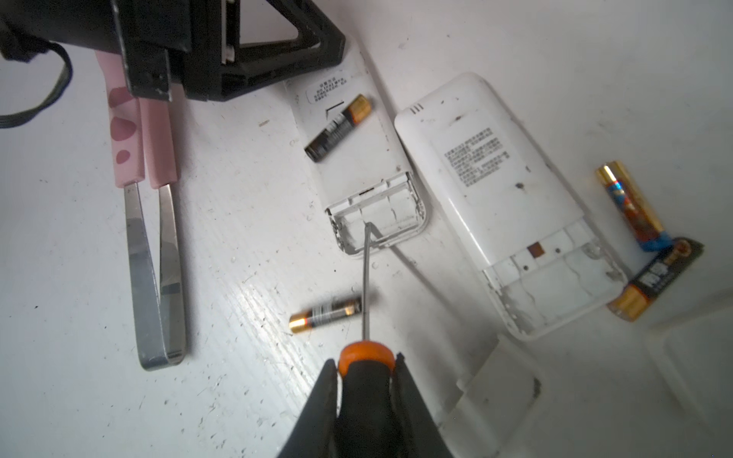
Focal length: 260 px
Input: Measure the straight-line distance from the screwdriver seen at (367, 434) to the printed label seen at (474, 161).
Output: Approximately 11.6 cm.
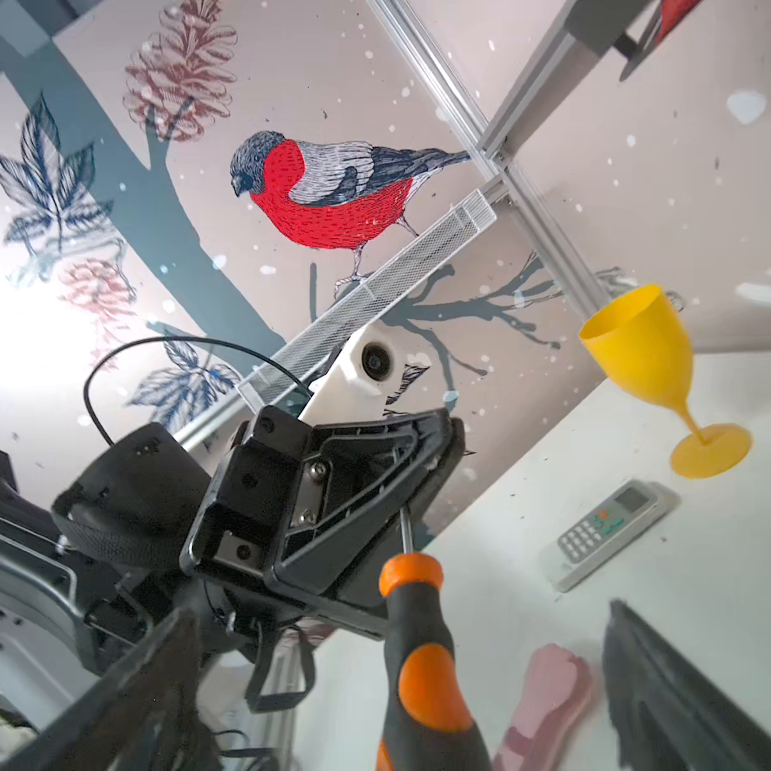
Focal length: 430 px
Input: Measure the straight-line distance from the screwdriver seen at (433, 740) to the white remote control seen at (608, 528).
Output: Approximately 39.2 cm.
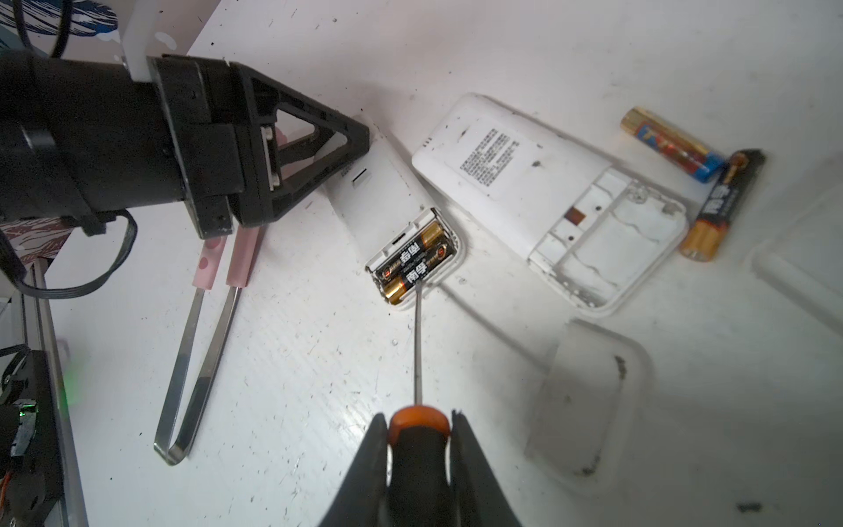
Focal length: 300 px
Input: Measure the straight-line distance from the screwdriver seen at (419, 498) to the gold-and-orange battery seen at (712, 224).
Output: Approximately 13.3 cm.
